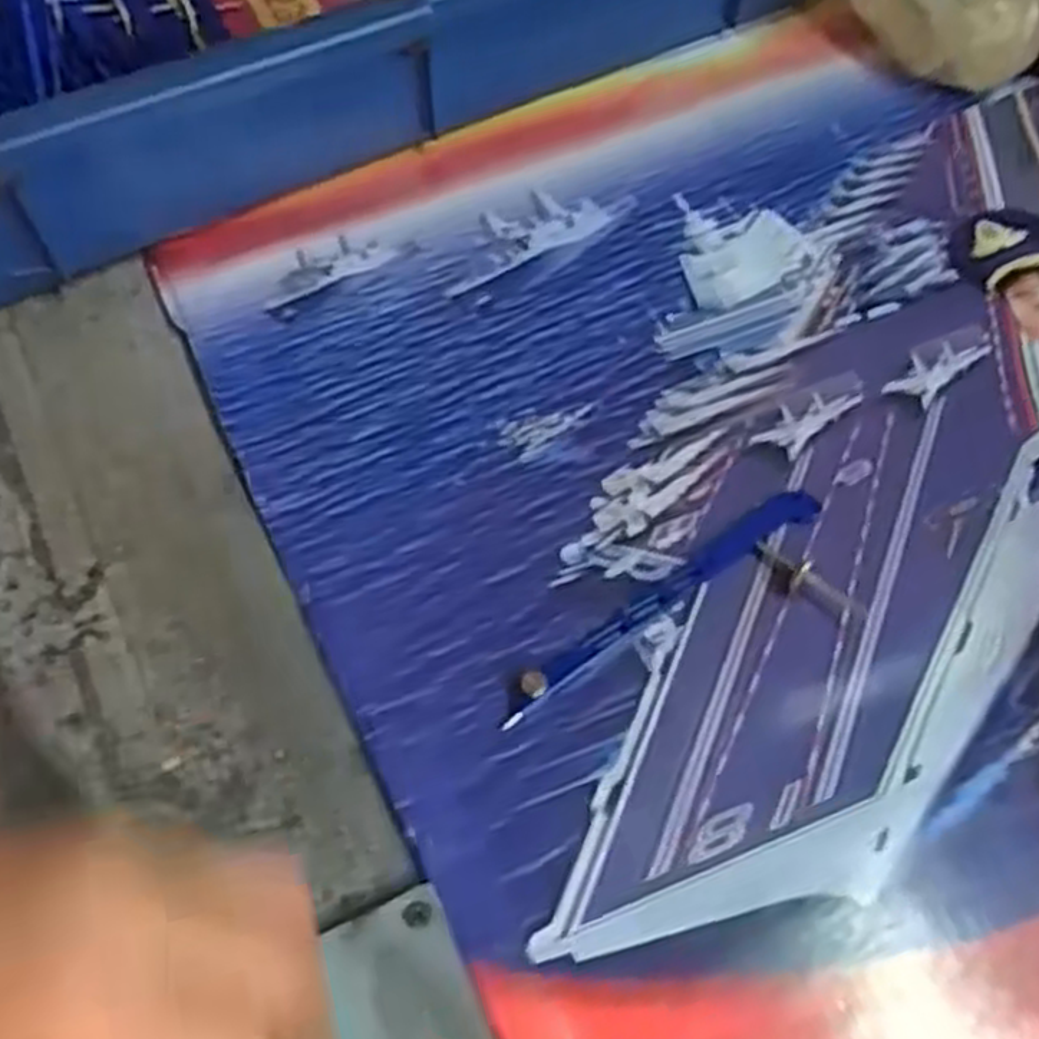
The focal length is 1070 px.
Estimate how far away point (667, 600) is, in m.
0.336
